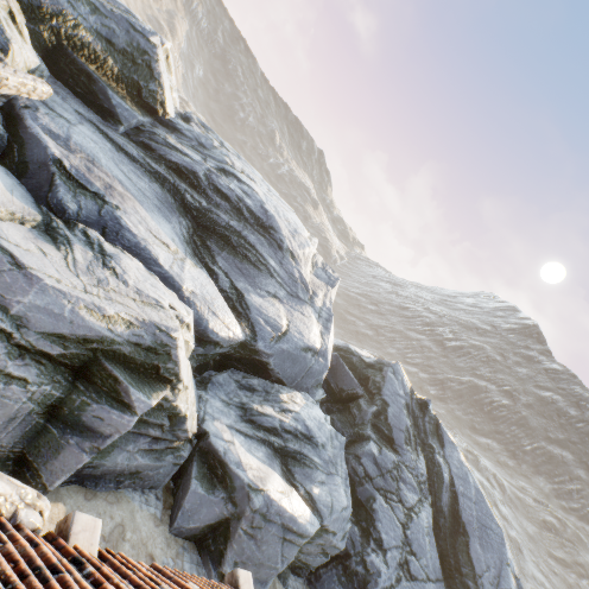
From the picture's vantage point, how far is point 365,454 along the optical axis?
665 inches

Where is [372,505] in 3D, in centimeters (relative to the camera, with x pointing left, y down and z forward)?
(-322, 854, 1554)

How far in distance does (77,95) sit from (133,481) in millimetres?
13997

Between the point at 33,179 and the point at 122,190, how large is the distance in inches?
91.5

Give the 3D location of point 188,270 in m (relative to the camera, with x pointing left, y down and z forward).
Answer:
(3.46, -0.83, 12.90)

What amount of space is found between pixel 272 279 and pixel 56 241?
30.4 ft

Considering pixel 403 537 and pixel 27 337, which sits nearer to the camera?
pixel 27 337

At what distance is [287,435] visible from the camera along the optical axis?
529 inches

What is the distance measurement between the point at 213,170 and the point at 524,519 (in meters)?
64.4

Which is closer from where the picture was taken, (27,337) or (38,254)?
(27,337)

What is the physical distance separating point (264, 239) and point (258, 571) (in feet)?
40.5

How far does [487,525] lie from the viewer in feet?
61.2

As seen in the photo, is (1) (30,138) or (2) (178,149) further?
(2) (178,149)

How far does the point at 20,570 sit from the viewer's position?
2967mm

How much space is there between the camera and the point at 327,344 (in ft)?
56.5

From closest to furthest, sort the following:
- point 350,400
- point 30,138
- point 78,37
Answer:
1. point 30,138
2. point 78,37
3. point 350,400

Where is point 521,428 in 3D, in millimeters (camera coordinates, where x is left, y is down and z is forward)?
(-47508, 27718, 76345)

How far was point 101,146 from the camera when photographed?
13648 millimetres

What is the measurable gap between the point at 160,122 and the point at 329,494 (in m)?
17.7

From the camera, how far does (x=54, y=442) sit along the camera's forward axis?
24.2ft

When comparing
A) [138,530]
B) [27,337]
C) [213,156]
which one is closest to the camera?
[27,337]

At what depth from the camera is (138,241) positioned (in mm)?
11420

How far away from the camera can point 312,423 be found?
48.5 feet
